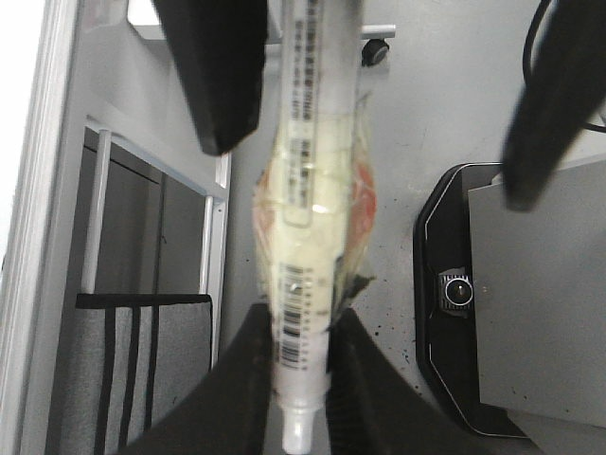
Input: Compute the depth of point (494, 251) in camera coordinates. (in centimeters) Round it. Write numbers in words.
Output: seventy-six centimetres
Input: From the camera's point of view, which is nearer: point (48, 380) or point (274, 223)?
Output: point (274, 223)
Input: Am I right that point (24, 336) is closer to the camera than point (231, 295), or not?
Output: yes
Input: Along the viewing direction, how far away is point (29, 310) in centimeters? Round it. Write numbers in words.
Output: twenty-six centimetres
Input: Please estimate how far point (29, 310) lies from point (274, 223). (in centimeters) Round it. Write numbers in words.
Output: twenty-three centimetres
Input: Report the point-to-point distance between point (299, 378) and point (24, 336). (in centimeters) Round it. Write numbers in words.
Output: twenty-two centimetres
